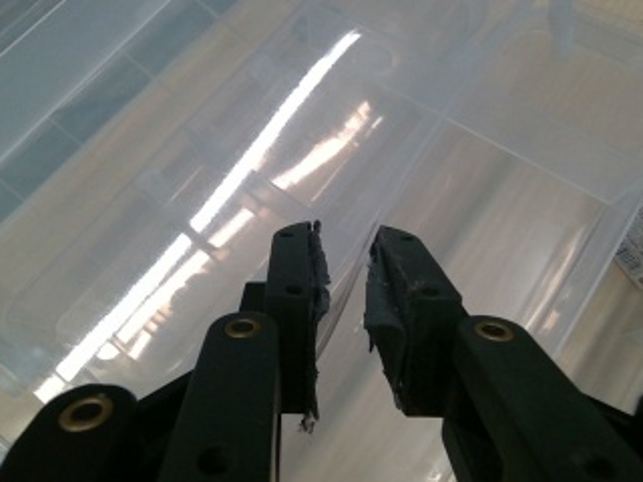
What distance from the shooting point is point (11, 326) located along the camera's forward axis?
1.009 feet

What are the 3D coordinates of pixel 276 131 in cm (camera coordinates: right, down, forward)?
(-3.7, -9.0, 35.8)

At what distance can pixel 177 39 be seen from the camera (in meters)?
0.401

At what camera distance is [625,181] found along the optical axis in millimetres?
324

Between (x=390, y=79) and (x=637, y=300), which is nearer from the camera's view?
(x=637, y=300)

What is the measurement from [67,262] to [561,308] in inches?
13.95

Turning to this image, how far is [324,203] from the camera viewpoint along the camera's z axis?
0.333m

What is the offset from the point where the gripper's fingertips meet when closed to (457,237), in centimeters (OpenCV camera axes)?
(9.1, -1.0, 20.2)

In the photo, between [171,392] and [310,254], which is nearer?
[171,392]

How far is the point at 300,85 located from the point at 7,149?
255mm

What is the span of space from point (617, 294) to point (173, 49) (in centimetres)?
40.8

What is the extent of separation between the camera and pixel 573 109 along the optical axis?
13.80 inches

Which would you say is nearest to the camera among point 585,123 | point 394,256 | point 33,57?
point 394,256

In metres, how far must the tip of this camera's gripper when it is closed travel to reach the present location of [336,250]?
0.204

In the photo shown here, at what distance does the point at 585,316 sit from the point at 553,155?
0.123 metres

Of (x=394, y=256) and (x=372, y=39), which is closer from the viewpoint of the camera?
(x=394, y=256)

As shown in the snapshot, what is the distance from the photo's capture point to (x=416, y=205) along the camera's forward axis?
0.327m

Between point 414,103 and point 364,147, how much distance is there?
0.059 metres

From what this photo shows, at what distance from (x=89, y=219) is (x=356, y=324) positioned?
222mm

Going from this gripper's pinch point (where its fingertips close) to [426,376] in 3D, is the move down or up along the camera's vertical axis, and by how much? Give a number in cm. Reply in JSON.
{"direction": "down", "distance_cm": 1.7}

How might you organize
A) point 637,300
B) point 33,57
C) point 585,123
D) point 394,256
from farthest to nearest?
point 33,57
point 585,123
point 637,300
point 394,256

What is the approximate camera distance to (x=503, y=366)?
6.4cm

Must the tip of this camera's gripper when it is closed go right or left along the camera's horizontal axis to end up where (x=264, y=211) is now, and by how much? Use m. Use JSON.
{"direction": "left", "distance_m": 0.050}

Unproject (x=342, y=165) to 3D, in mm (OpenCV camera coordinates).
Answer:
(16, -59, 344)

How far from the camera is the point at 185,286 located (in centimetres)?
31.2

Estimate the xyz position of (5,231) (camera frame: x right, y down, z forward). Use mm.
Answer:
(-251, -7, 335)

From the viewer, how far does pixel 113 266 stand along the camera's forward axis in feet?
1.053
